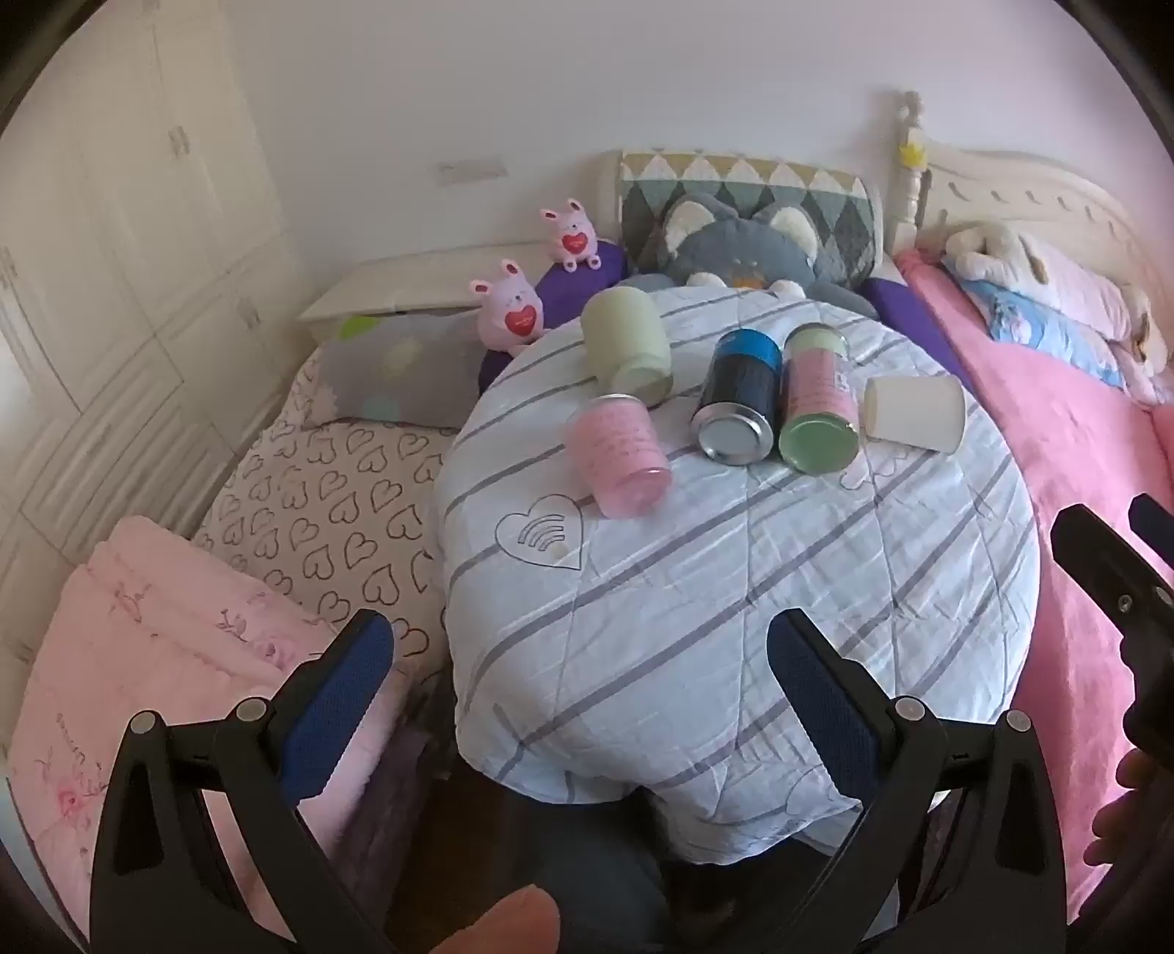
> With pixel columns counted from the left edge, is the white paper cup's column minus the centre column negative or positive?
Positive.
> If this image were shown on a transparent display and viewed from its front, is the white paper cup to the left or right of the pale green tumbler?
Right.
